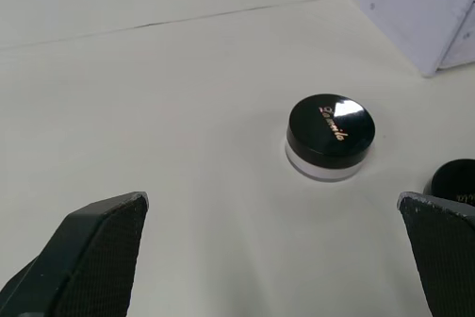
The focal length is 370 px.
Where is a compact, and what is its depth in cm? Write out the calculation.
Pixel: (330, 128)
Endpoints: (321, 180), (338, 95)
Size in pixels = sqrt((338 - 321)^2 + (180 - 95)^2) = 87 px
Actual size: about 5.7 cm
Depth = focal length * actual size / size in pixels = 370 * 5.7 / 87 = 24.2 cm
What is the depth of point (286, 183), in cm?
22.8
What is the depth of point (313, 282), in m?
0.190
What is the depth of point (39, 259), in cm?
6.4
